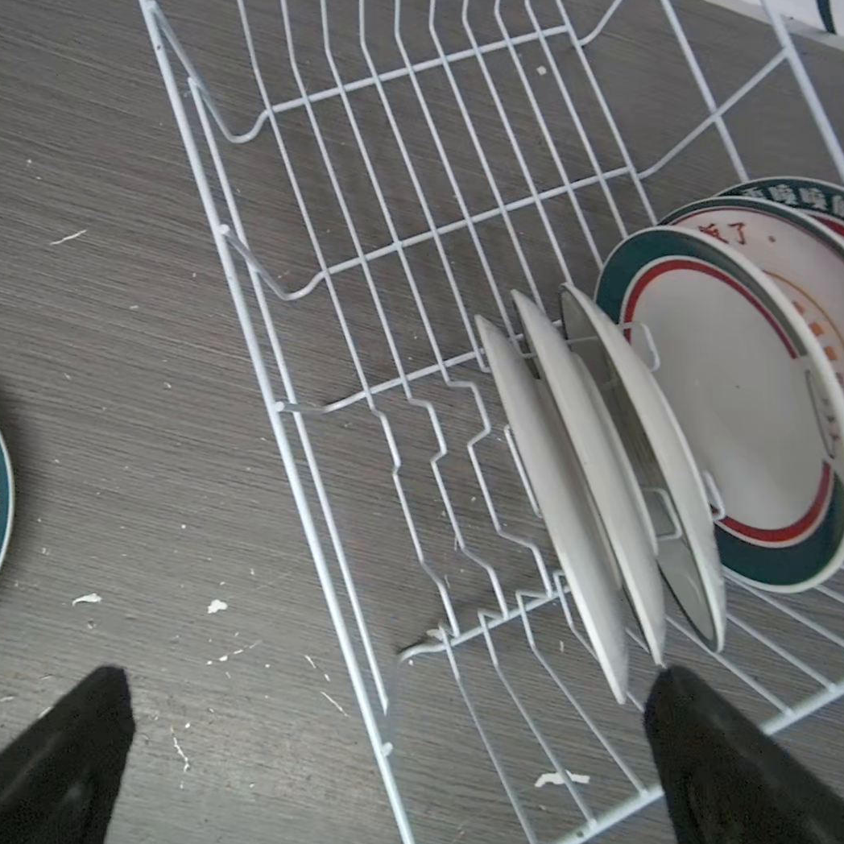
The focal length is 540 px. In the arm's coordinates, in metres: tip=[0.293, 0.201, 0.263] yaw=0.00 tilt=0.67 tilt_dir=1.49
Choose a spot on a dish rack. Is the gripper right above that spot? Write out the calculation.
Dish rack: at (350, 100)
Where the gripper would land: (377, 557)
Gap right in the image ≈ -0.024 m
Gap up in the image ≈ 0.296 m
Image right, in the arm's axes = (cos(yaw), sin(yaw)) = (cos(0.00), sin(0.00)) = (1.000, 0.000)
Image up, in the arm's axes = (-sin(yaw), cos(yaw)) = (0.000, 1.000)
Move = gap right × image right + gap up × image up = -0.024 × (1.000, 0.000) + 0.296 × (0.000, 1.000) = (-0.024, 0.296) m
Goal = tip + move = (0.293, 0.201) + (-0.024, 0.296) = (0.269, 0.497) m
Distance to move = √((-0.024)² + 0.296²) = 0.297 m
Lined up (within 0.02 m)? 0.297 ≥ 0.02, so no
